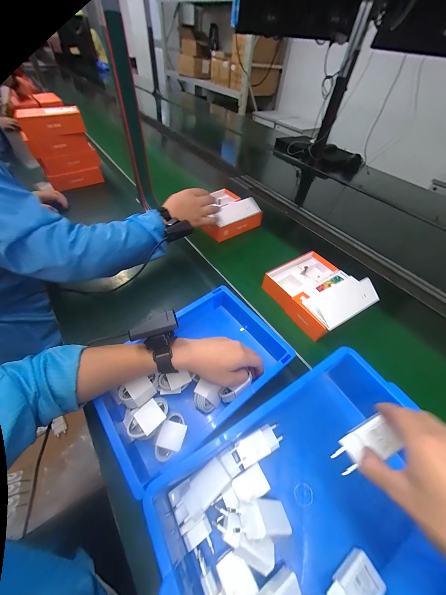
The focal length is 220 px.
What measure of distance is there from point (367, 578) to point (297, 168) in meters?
1.47

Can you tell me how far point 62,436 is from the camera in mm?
717

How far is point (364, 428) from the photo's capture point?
0.26 metres

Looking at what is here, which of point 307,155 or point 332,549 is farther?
point 307,155

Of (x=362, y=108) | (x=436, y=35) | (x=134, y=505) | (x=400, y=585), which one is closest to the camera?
(x=400, y=585)

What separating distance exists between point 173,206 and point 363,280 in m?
0.50

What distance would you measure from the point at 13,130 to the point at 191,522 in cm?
186.0

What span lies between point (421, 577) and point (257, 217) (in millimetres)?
770

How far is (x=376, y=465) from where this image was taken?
211mm

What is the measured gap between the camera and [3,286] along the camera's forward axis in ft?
1.56

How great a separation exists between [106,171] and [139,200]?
231 mm

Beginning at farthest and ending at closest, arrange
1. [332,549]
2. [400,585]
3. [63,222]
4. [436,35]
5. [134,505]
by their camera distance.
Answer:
[436,35]
[63,222]
[134,505]
[332,549]
[400,585]

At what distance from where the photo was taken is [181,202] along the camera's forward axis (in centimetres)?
55.3

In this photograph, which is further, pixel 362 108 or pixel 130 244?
pixel 362 108

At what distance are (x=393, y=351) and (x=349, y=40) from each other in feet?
4.25

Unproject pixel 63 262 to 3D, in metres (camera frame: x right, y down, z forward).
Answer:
(-0.309, -0.067, 0.418)

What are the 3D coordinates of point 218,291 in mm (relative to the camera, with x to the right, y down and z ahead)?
(-11, -14, 468)

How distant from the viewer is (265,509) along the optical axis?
28.3cm

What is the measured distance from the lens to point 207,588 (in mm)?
243

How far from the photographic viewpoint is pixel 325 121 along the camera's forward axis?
102.9 centimetres

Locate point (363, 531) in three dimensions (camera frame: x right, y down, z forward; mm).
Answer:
(194, 322, 297)

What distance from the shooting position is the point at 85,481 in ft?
1.79

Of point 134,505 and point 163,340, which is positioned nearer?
point 163,340
